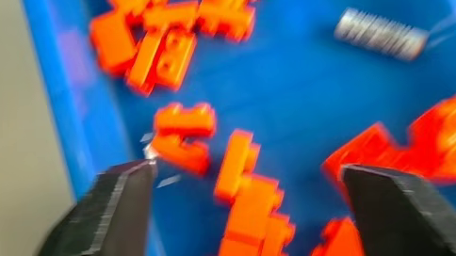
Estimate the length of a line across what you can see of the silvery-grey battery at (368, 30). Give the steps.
Physical size: about 4.6 cm
Opposite edges: (339, 22), (423, 47)
Size in pixels = sqrt((423 - 339)^2 + (47 - 22)^2) = 88 px
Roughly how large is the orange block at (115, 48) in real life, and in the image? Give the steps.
Physical size: about 3.4 cm
Opposite edges: (102, 14), (124, 72)
Size in pixels = sqrt((124 - 102)^2 + (72 - 14)^2) = 62 px
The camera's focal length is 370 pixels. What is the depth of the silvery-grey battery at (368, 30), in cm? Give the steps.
Distance = focal length * physical size / size in pixels = 370 * 4.6 / 88 = 19.3 cm
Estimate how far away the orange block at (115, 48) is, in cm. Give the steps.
Distance = focal length * physical size / size in pixels = 370 * 3.4 / 62 = 20.3 cm
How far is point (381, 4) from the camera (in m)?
0.210
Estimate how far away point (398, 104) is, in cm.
19.5
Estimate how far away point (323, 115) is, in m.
0.198
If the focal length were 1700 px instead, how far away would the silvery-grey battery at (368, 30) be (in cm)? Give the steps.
Distance = focal length * physical size / size in pixels = 1700 * 4.6 / 88 = 88.9 cm
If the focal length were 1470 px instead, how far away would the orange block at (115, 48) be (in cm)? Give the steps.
Distance = focal length * physical size / size in pixels = 1470 * 3.4 / 62 = 80.6 cm
